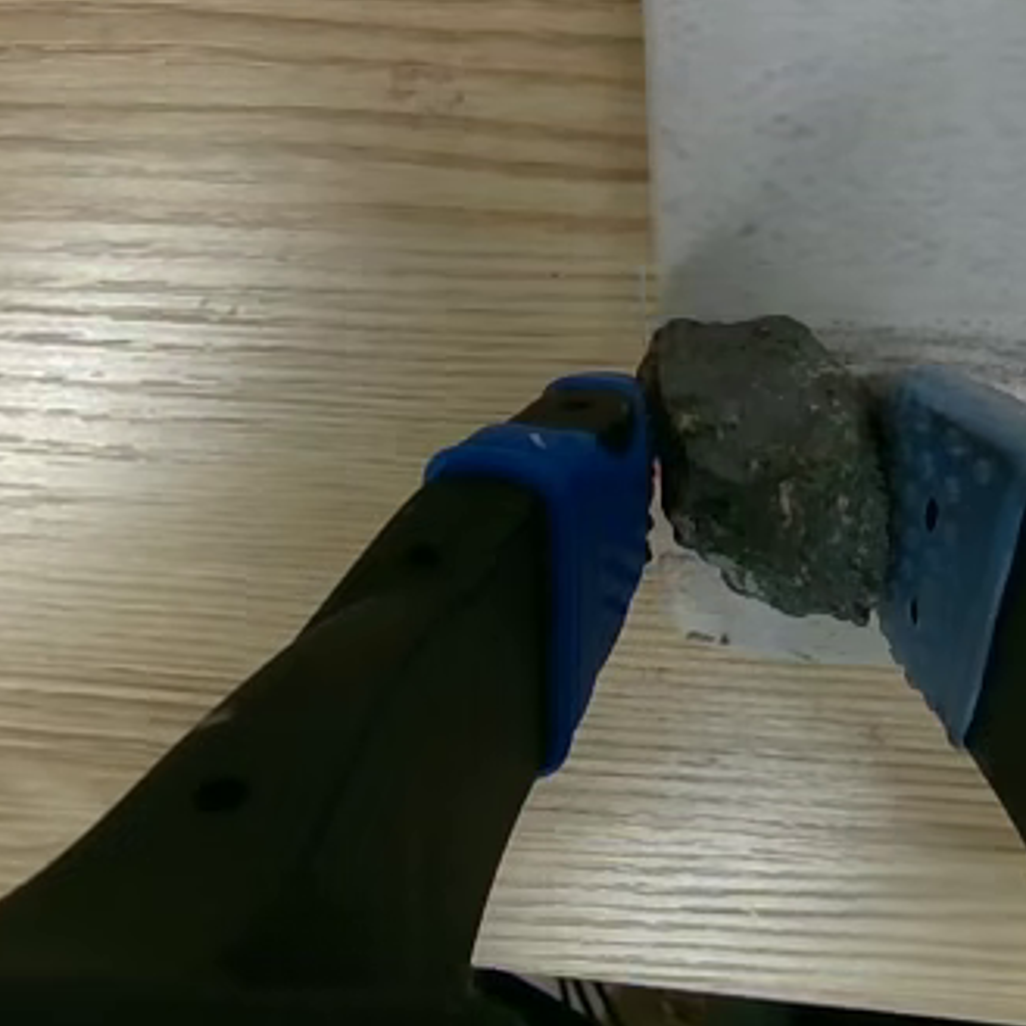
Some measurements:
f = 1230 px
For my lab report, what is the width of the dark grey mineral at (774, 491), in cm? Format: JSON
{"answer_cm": 2.3}
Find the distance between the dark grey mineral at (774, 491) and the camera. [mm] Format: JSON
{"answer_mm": 121}
